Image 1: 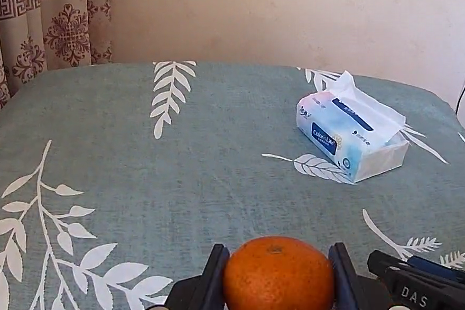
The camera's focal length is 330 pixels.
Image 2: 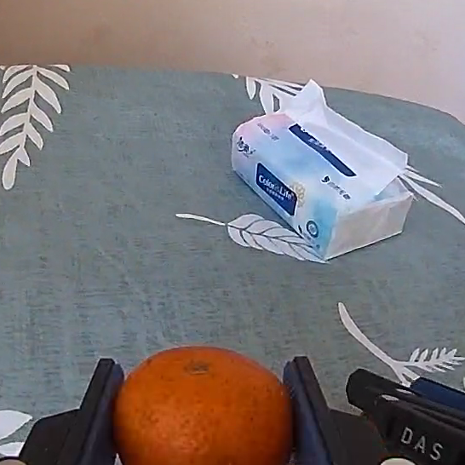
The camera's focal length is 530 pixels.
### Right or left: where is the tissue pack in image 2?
right

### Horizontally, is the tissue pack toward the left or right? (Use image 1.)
right

